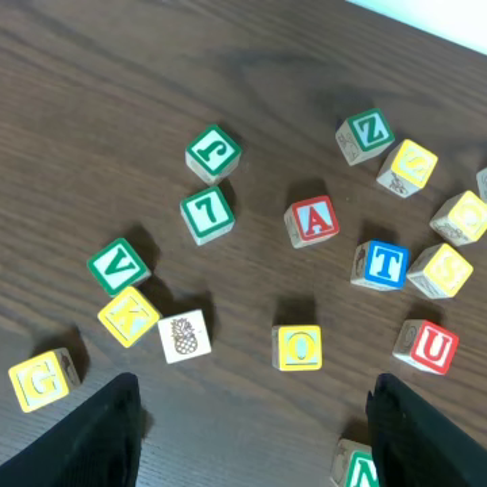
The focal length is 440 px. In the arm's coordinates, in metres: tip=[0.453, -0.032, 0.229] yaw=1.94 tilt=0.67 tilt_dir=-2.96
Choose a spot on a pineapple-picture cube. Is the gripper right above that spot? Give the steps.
Pineapple-picture cube: at (181, 329)
Going straight down, the gripper lands at: (204, 353)
Gap right in the picture ≈ -0.016 m
Gap up in the picture ≈ 0.016 m
Picture right, in the arm's axes = (cos(yaw), sin(yaw)) = (cos(1.94), sin(1.94)) = (-0.361, 0.933)
Picture up, in the arm's axes = (-sin(yaw), cos(yaw)) = (-0.933, -0.361)
Move = gap right · picture right + gap up · picture up = -0.016 · (-0.361, 0.933) + 0.016 · (-0.933, -0.361) = (-0.009, -0.021) m
Goal = tip + move = (0.453, -0.032) + (-0.009, -0.021) = (0.444, -0.053) m
Distance to move = √((-0.009)² + (-0.021)²) = 0.023 m
Lined up (within 0.02 m)? 0.023 ≥ 0.02, so no
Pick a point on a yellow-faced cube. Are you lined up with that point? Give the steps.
Yellow-faced cube: at (130, 315)
Going straight down, the gripper lands at: (204, 353)
Gap right in the picture ≈ -0.049 m
Gap up in the picture ≈ 0.025 m
Picture right, in the arm's axes = (cos(yaw), sin(yaw)) = (cos(1.94), sin(1.94)) = (-0.361, 0.933)
Picture up, in the arm's axes = (-sin(yaw), cos(yaw)) = (-0.933, -0.361)
Move = gap right · picture right + gap up · picture up = -0.049 · (-0.361, 0.933) + 0.025 · (-0.933, -0.361) = (-0.006, -0.055) m
Goal = tip + move = (0.453, -0.032) + (-0.006, -0.055) = (0.447, -0.087) m
Distance to move = √((-0.006)² + (-0.055)²) = 0.055 m
Lined up (within 0.02 m)? 0.055 ≥ 0.02, so no
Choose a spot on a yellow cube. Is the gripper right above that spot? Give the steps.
Yellow cube: at (295, 337)
Going straight down, the gripper lands at: (204, 353)
Gap right in the picture ≈ 0.061 m
Gap up in the picture ≈ 0.011 m
Picture right, in the arm's axes = (cos(yaw), sin(yaw)) = (cos(1.94), sin(1.94)) = (-0.361, 0.933)
Picture up, in the arm's axes = (-sin(yaw), cos(yaw)) = (-0.933, -0.361)
Move = gap right · picture right + gap up · picture up = 0.061 · (-0.361, 0.933) + 0.011 · (-0.933, -0.361) = (-0.032, 0.053) m
Goal = tip + move = (0.453, -0.032) + (-0.032, 0.053) = (0.421, 0.021) m
Distance to move = √((-0.032)² + 0.053²) = 0.062 m
Lined up (within 0.02 m)? 0.062 ≥ 0.02, so no
